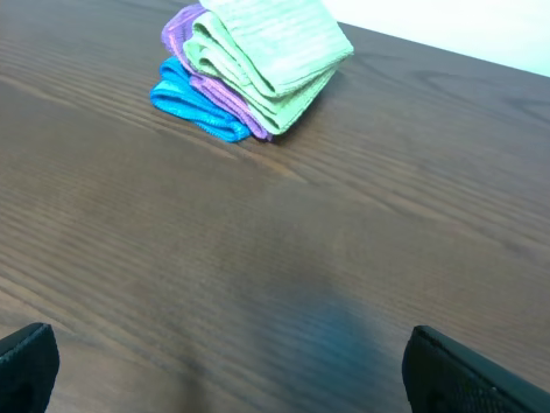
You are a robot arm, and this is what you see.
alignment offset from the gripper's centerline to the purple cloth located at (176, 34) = Left: 4 centimetres, up: 7 centimetres.
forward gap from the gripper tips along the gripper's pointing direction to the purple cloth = 28 centimetres.
